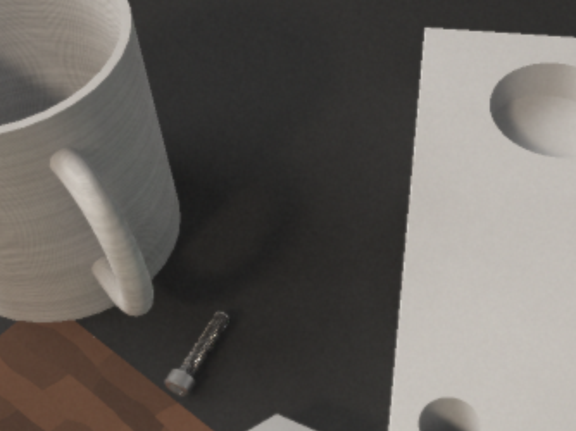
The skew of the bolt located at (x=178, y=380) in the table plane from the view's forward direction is 32 deg.
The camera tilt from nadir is 40 deg.
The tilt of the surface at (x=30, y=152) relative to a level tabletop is 90 deg.
